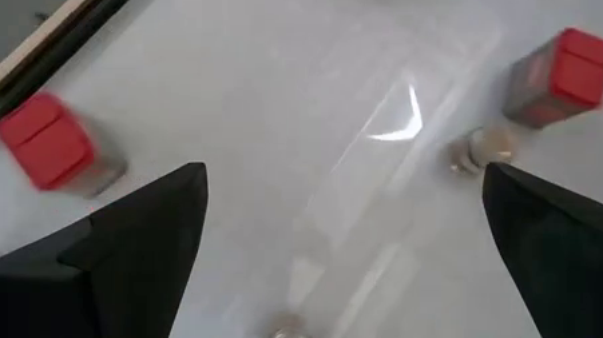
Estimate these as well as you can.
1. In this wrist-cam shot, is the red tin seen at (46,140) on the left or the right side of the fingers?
Should be left.
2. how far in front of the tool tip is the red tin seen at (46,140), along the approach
Roughly 183 millimeters ahead of the tips.
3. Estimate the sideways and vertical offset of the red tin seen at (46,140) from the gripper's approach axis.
Go 199 millimeters left and 71 millimeters down.
